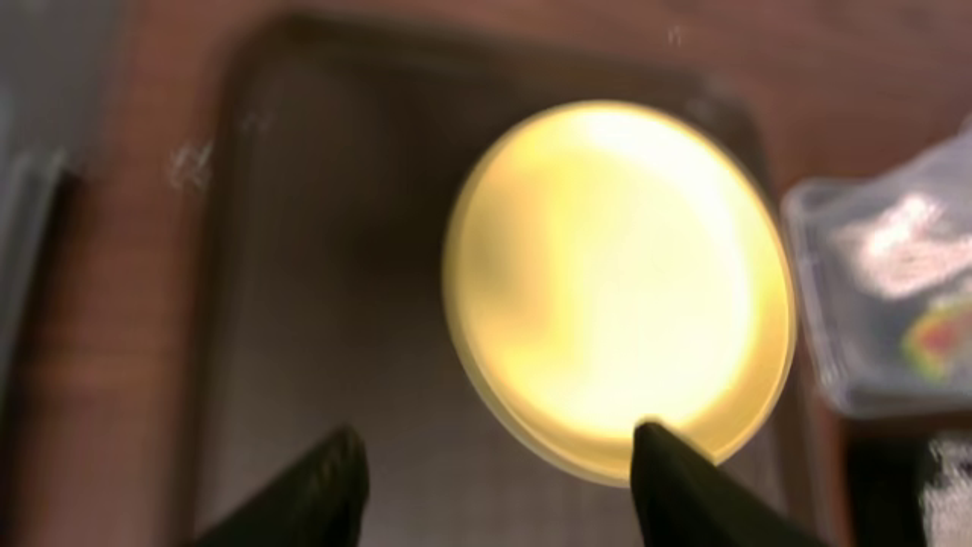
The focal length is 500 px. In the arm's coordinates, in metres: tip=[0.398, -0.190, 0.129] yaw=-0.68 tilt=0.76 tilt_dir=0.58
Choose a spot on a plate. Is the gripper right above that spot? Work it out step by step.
Plate: at (623, 274)
Where the gripper would land: (405, 424)
Error right in the picture ≈ 0.110 m
Error up in the picture ≈ 0.076 m
Picture right, in the arm's axes = (cos(yaw), sin(yaw)) = (cos(-0.68), sin(-0.68)) = (0.778, -0.629)
Picture up, in the arm's axes = (-sin(yaw), cos(yaw)) = (0.629, 0.778)
Move = error right × picture right + error up × picture up = 0.110 × (0.778, -0.629) + 0.076 × (0.629, 0.778) = (0.133, -0.010) m
Goal = tip + move = (0.398, -0.190) + (0.133, -0.010) = (0.531, -0.200) m
Length of the move = √(0.133² + (-0.010)²) = 0.133 m
Lined up (within 0.02 m)? 0.133 ≥ 0.02, so no
